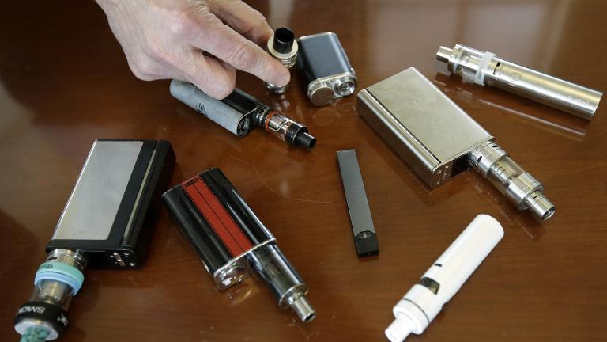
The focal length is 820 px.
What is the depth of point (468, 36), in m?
0.680
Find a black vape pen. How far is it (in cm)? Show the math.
Pixel: (242, 115)
Edges: (171, 88), (314, 140)
Apparent span = sqrt((314 - 171)^2 + (140 - 88)^2) = 152 px
Actual span ≈ 11.6 cm
Depth = focal length * actual span / apparent span = 820 * 11.6 / 152 = 62.6 cm
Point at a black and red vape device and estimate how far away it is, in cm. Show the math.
Pixel: (233, 239)
Edges: (178, 185), (312, 318)
Apparent span = sqrt((312 - 178)^2 + (318 - 185)^2) = 189 px
Actual span ≈ 12.5 cm
Depth = focal length * actual span / apparent span = 820 * 12.5 / 189 = 54.2 cm
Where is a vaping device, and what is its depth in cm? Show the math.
Pixel: (443, 138)
Edges: (363, 89), (554, 210)
Apparent span = sqrt((554 - 363)^2 + (210 - 89)^2) = 226 px
Actual span ≈ 16.1 cm
Depth = focal length * actual span / apparent span = 820 * 16.1 / 226 = 58.4 cm
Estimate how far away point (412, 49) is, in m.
0.677
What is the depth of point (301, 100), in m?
0.649
